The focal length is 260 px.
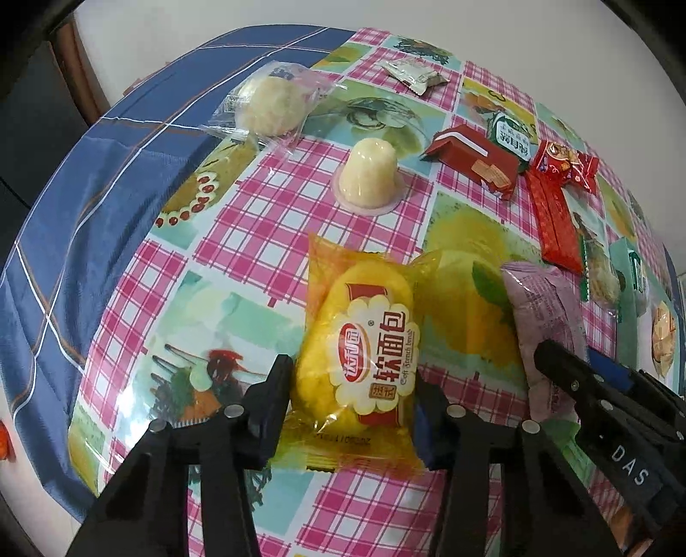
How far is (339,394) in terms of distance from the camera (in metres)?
0.084

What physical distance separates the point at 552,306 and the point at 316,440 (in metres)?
0.144

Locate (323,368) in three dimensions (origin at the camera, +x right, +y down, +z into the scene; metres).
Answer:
(-0.006, 0.025, 0.088)

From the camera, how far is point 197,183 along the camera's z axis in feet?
0.523

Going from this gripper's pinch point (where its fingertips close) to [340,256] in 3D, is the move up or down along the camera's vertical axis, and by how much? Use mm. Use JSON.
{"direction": "up", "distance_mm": 50}

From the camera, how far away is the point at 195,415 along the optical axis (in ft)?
0.371

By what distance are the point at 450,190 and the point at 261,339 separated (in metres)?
0.165

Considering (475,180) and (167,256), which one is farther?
(475,180)

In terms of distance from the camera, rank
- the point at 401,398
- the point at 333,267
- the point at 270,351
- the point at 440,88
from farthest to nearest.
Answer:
the point at 440,88
the point at 270,351
the point at 333,267
the point at 401,398

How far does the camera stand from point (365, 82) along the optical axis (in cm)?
21.7

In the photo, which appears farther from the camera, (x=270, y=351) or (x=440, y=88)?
(x=440, y=88)

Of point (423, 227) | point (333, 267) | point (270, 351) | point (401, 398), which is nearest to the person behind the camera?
point (401, 398)

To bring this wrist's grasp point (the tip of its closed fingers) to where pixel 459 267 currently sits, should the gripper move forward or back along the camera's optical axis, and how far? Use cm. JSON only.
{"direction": "forward", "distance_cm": 2.5}

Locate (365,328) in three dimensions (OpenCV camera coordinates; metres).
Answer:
(0.008, 0.012, 0.090)

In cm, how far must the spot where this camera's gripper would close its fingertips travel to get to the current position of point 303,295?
4.1

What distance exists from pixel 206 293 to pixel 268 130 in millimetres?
123

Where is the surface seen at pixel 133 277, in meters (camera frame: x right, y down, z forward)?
(-0.137, -0.011, 0.133)

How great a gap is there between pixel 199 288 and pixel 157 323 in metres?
0.034

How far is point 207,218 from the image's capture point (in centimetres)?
15.1

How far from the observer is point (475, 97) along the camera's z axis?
9.04 inches

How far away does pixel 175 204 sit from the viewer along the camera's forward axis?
0.501ft

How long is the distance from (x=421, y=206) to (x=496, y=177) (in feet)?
0.235

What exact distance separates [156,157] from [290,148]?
0.412 feet

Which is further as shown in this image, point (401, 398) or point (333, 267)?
point (333, 267)

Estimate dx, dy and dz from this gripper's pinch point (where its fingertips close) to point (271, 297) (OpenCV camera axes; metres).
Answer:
(-0.038, -0.033, 0.008)

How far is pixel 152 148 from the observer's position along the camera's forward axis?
0.555ft

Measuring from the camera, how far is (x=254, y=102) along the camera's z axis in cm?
14.1
